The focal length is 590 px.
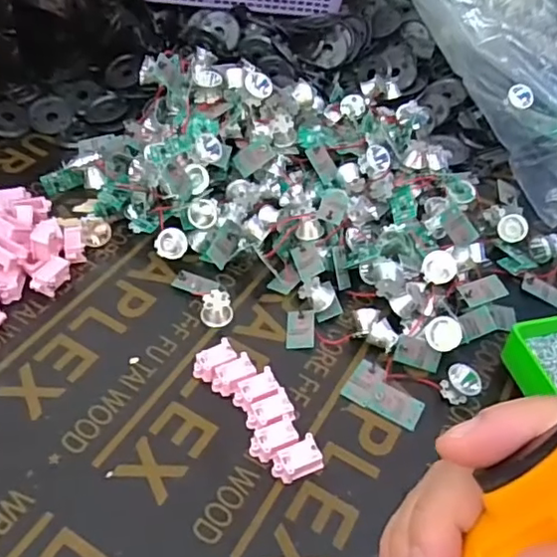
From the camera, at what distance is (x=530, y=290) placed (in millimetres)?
464

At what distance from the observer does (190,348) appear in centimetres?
41.0

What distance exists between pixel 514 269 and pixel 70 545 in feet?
1.23

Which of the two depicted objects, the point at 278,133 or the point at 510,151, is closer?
the point at 278,133

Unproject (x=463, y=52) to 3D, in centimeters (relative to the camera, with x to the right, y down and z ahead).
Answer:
(17.6, -21.6, 56.3)

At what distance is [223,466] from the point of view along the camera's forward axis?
13.91 inches

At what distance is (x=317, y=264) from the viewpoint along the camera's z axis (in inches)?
17.51

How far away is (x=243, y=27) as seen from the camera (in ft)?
1.96

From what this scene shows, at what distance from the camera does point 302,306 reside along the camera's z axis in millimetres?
441

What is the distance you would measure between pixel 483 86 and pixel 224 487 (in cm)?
44.4

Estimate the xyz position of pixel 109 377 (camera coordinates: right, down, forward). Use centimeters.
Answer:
(-11.2, 6.6, 39.1)

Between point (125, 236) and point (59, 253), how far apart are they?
0.191 feet

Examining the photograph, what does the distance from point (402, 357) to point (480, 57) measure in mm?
320

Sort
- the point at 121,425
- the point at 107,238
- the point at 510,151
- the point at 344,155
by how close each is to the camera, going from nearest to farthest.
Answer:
the point at 121,425 < the point at 107,238 < the point at 344,155 < the point at 510,151

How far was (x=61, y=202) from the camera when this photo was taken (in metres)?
0.51

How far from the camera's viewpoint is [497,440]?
0.17 m

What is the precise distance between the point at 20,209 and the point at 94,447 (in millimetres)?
204

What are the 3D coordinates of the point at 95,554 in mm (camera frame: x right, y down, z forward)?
(-97, 147, 315)

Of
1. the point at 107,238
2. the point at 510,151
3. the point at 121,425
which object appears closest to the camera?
the point at 121,425

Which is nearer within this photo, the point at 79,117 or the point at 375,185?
the point at 375,185

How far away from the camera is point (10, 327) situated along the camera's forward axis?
41.3 centimetres

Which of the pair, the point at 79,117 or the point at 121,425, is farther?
the point at 79,117

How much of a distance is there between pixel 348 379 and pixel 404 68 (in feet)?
1.22
